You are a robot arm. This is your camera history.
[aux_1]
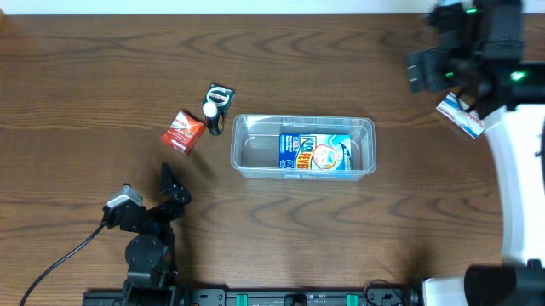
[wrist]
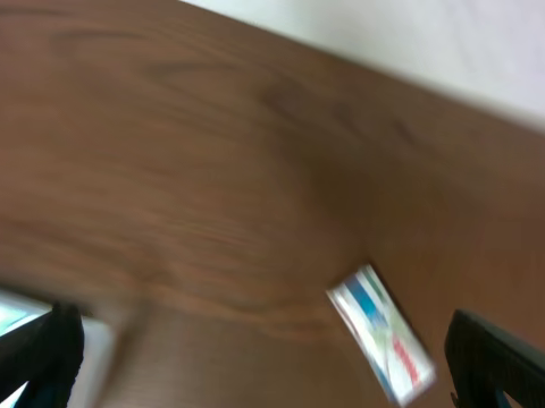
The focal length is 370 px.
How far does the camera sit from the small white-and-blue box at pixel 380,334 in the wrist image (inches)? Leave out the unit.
15.1
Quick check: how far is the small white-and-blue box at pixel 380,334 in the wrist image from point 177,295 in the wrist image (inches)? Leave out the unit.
8.4
